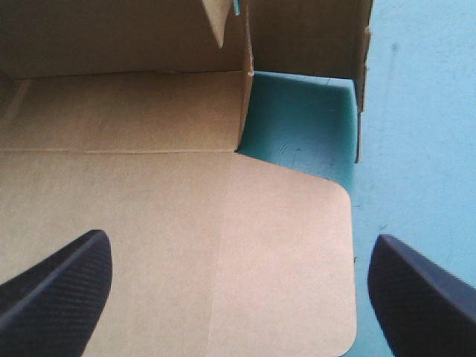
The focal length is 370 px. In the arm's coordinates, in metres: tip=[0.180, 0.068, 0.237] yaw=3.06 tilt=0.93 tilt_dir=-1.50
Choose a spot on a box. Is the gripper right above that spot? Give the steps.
Box: at (124, 94)
Spot straight below the gripper: (280, 325)
Offset right in the picture ~ -0.148 m
Offset up in the picture ~ 0.219 m
Picture right, in the arm's axes = (cos(yaw), sin(yaw)) = (cos(3.06), sin(3.06)) = (-0.997, 0.082)
Picture up, in the arm's axes = (-sin(yaw), cos(yaw)) = (-0.082, -0.997)
Move = offset right * picture right + offset up * picture up = -0.148 * (-0.997, 0.082) + 0.219 * (-0.082, -0.997) = (0.130, -0.230) m
Target = tip + move = (0.180, 0.068) + (0.130, -0.230) = (0.310, -0.162) m
Distance to move = sqrt(0.130**2 + (-0.230)**2) = 0.264 m
Lined up (within 0.02 m)? 0.264 >= 0.02, so no
